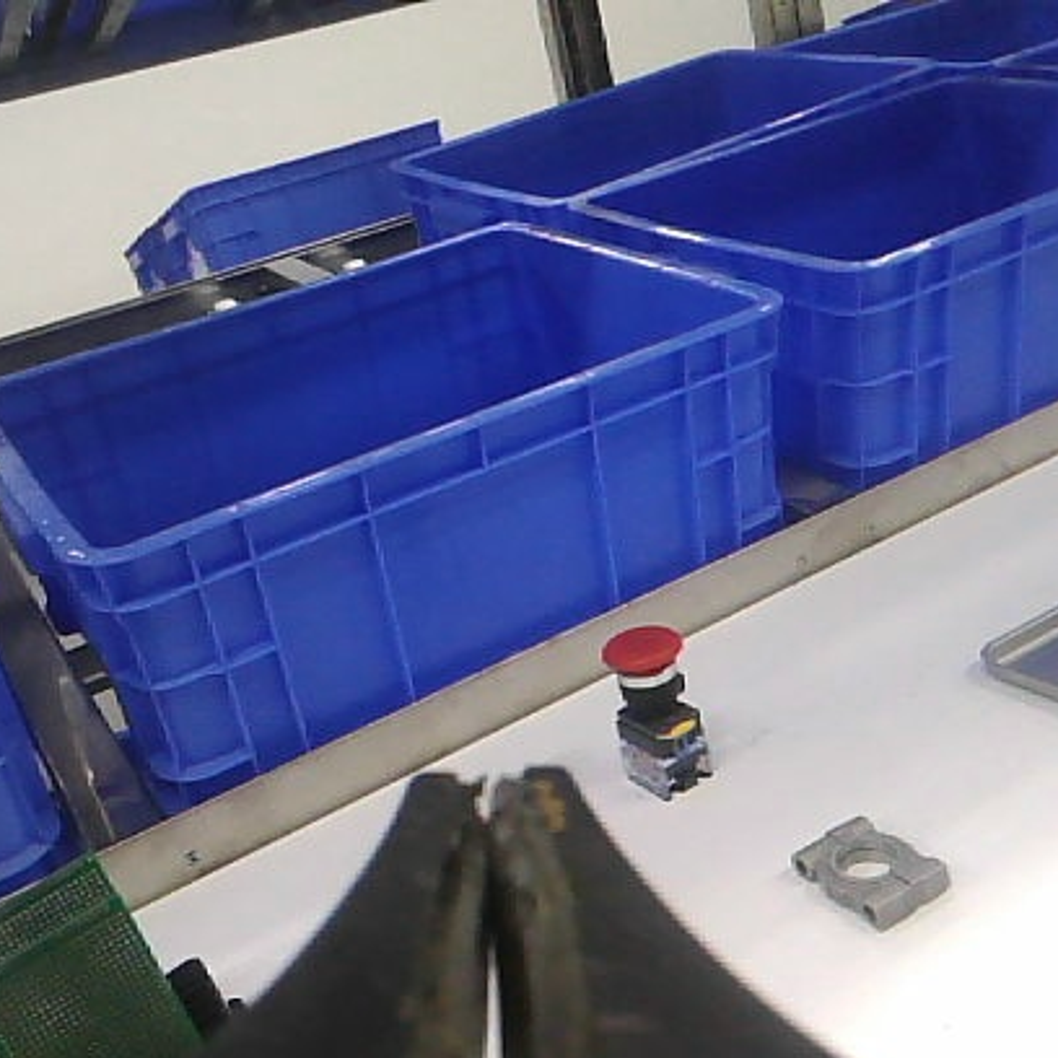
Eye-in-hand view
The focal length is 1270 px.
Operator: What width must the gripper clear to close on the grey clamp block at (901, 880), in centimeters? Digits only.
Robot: 5.0
